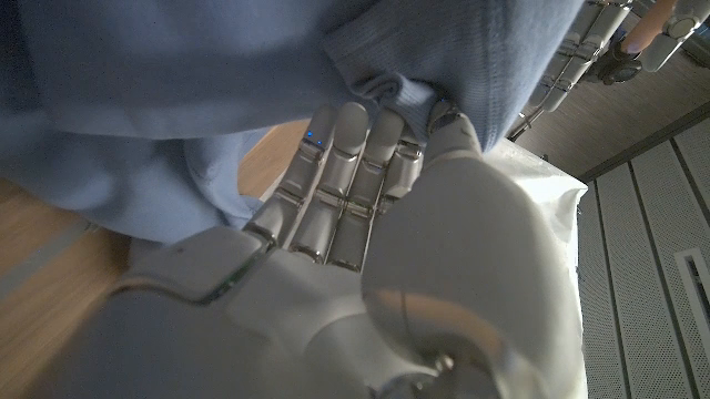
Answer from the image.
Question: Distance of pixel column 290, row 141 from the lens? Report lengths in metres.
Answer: 0.54 m

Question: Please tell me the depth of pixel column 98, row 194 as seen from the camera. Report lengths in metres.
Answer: 0.16 m

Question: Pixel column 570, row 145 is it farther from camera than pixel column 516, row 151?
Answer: yep

